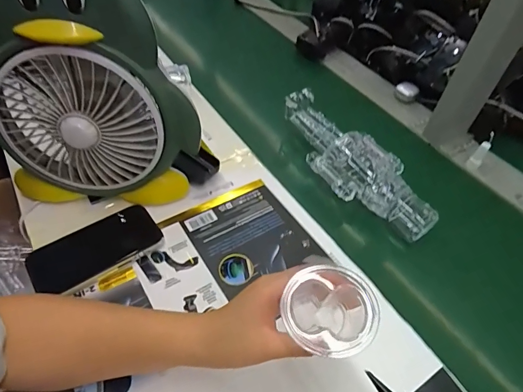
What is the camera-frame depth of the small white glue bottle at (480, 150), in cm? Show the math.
Edges: (494, 132), (470, 167)
Real span across the view ~ 7.0 cm
Span in the image = sqrt((494 - 470)**2 + (167 - 132)**2) = 42 px
Focal length ~ 370 px
Depth = focal length * real span / span in the image = 370 * 7.0 / 42 = 61.7 cm
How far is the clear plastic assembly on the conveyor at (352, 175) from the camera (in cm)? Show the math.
Edges: (284, 99), (438, 221)
Real span across the view ~ 30.2 cm
Span in the image = sqrt((438 - 284)**2 + (221 - 99)**2) = 196 px
Depth = focal length * real span / span in the image = 370 * 30.2 / 196 = 57.0 cm
